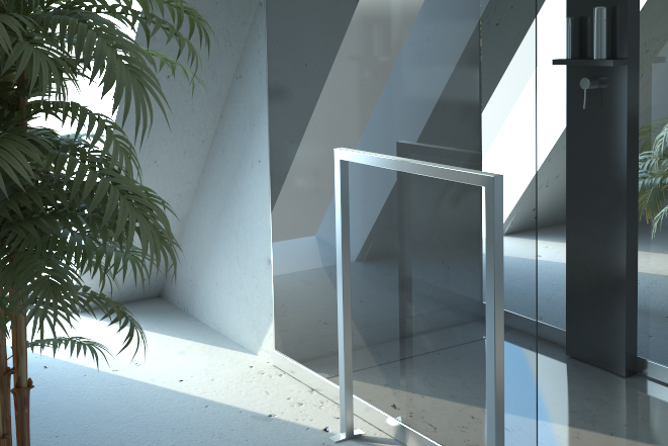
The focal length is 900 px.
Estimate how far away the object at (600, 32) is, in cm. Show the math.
Opposite edges: (600, 5), (600, 59)
Actual size ≈ 17.9 cm
Size in the image = 59 - 5 = 54 px
Distance from the camera = focal length · actual size / size in the image = 900 · 17.9 / 54 = 298.3 cm
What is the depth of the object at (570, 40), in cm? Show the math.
Opposite edges: (570, 17), (570, 58)
Actual size ≈ 14.3 cm
Size in the image = 58 - 17 = 41 px
Distance from the camera = focal length · actual size / size in the image = 900 · 14.3 / 41 = 313.9 cm
